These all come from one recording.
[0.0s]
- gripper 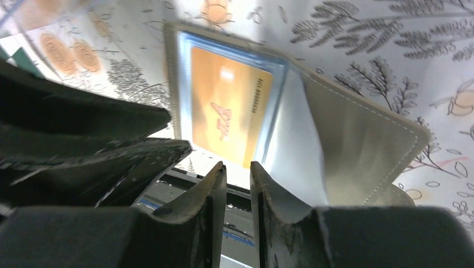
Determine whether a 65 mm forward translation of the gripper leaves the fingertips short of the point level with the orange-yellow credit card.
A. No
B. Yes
A. No
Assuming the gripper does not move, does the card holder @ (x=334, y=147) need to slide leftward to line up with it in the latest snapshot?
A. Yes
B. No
A. Yes
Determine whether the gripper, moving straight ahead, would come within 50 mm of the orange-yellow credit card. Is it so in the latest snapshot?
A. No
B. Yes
B. Yes
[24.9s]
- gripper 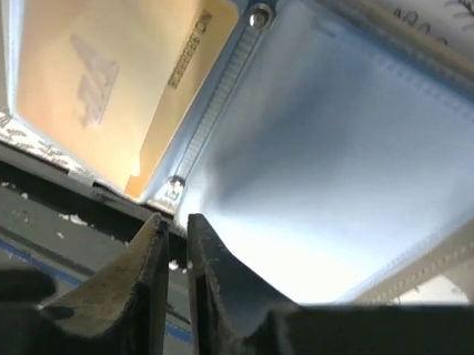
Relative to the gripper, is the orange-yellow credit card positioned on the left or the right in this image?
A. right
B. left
B. left
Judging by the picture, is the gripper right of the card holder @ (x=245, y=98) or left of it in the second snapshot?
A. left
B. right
A. left
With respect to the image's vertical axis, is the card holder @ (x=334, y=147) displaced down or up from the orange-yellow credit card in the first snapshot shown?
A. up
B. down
B. down
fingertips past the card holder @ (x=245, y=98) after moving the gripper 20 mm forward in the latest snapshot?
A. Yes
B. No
A. Yes
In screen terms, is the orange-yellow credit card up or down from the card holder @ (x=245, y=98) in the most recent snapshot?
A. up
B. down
A. up
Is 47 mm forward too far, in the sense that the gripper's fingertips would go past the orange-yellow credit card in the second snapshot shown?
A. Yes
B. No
A. Yes
